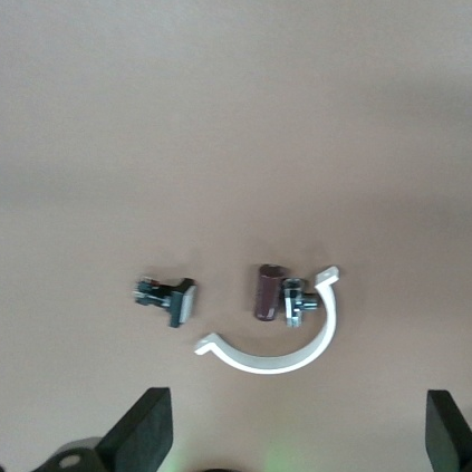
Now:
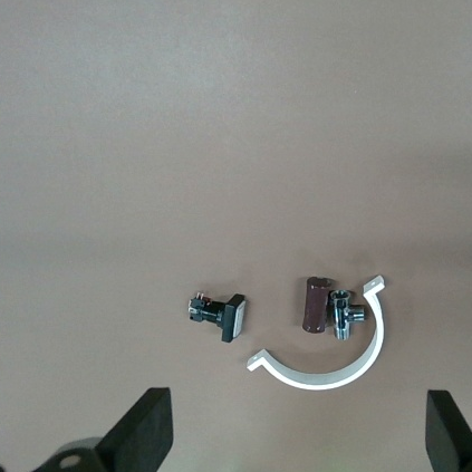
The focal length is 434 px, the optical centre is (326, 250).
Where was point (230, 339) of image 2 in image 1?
[177, 325]
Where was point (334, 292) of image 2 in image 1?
[286, 281]
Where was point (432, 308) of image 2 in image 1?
[384, 298]
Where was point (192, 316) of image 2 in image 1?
[138, 300]
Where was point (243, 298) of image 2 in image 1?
[193, 283]
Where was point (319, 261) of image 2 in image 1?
[272, 249]
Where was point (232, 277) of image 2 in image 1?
[181, 261]
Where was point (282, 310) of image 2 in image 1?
[233, 296]
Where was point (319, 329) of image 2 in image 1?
[270, 317]
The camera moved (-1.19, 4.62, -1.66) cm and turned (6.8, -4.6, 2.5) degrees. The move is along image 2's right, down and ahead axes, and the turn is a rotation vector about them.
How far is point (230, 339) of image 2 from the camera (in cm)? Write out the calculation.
In image 1: (177, 325)
Lens distortion: small
Corrected for the turn = (177, 325) rotated by (-6.8, 4.6, -2.5) degrees = (216, 383)
Shift in y = 383 − 339 = 44 px
Pixels from centre = 383 − 250 = 133 px
Depth = (focal length × move down − pixels from centre × move ahead) / shift = (434 × 4.62 − 133 × (-1.66)) / 44 = (2005.08 − (-220.78)) / 44 = 2225.86 / 44 = 50.6 cm
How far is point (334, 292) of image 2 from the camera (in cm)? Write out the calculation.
In image 1: (286, 281)
Lens distortion: small
Corrected for the turn = (286, 281) rotated by (-6.8, 4.6, -2.5) degrees = (323, 334)
Shift in y = 334 − 292 = 42 px
Pixels from centre = 334 − 250 = 84 px
Depth = (focal length × move down − pixels from centre × move ahead) / shift = (434 × 4.62 − 84 × (-1.66)) / 42 = (2005.08 − (-139.44)) / 42 = 2144.52 / 42 = 51.1 cm
